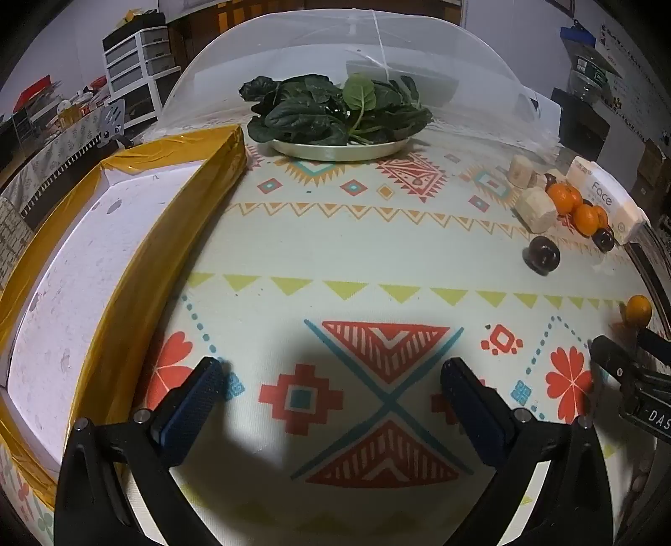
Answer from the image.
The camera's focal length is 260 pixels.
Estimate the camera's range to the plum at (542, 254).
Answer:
About 13.7cm.
